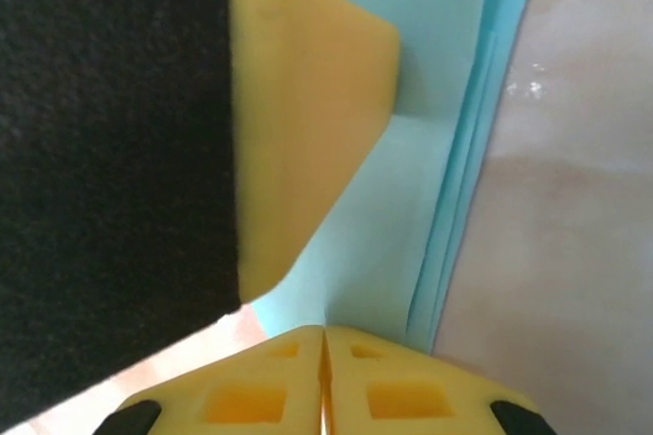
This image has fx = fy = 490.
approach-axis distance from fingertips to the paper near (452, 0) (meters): 0.005
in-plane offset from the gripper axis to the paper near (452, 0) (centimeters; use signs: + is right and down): [1.8, -6.3]
